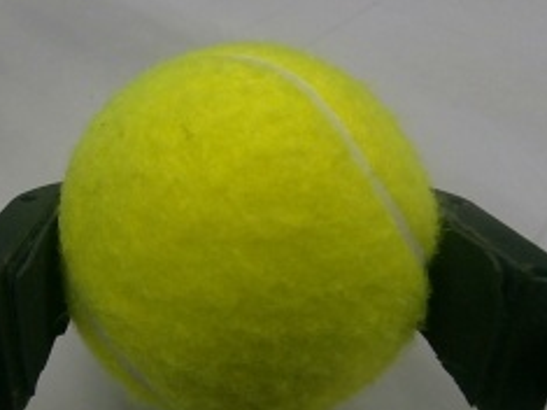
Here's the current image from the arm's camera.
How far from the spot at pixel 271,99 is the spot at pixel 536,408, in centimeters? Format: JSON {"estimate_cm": 5.6}
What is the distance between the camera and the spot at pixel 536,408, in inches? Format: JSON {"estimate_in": 3.0}
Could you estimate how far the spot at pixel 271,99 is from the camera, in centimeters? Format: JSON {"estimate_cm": 6.3}
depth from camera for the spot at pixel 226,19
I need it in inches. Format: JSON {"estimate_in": 9.8}
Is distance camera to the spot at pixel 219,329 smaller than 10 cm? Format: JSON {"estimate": true}
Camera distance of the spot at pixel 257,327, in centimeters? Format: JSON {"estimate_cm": 6.0}
